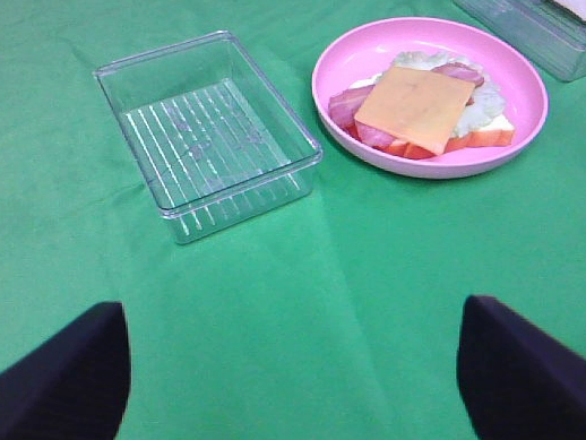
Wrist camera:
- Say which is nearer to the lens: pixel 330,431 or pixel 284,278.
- pixel 330,431
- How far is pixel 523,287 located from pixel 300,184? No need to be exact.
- around 18 cm
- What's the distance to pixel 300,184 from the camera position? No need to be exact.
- around 45 cm
